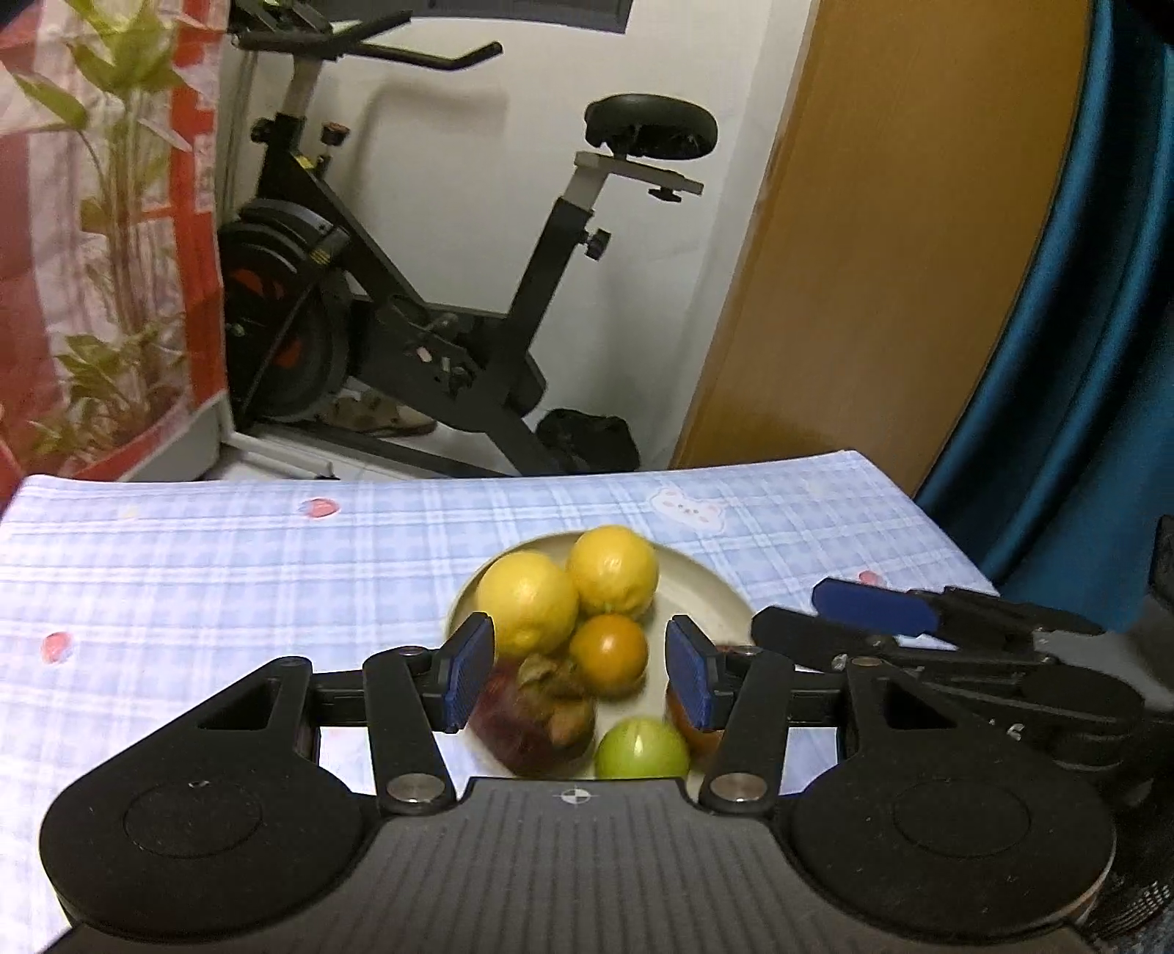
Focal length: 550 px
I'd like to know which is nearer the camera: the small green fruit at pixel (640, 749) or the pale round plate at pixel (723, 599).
The small green fruit.
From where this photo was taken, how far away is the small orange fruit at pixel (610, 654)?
Roughly 26.2 cm.
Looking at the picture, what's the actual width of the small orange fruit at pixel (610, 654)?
Roughly 4.1 cm.
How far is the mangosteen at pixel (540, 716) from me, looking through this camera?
Roughly 21.5 cm.
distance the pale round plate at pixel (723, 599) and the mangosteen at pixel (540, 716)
Roughly 16.3 cm.
